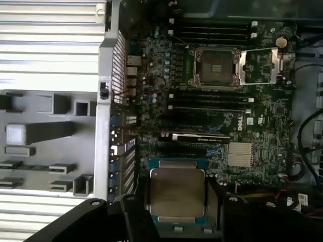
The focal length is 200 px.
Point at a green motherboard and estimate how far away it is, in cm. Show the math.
Position in the image: (252, 151)
Endpoints: (133, 103), (291, 103)
Apparent size = 291 - 133 = 158 px
Actual size ≈ 29.7 cm
Depth = focal length * actual size / apparent size = 200 * 29.7 / 158 = 37.6 cm
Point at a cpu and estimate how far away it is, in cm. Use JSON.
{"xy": [176, 194], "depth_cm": 15.6}
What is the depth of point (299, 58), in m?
0.380
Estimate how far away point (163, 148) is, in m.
0.380
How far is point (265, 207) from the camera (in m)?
0.109
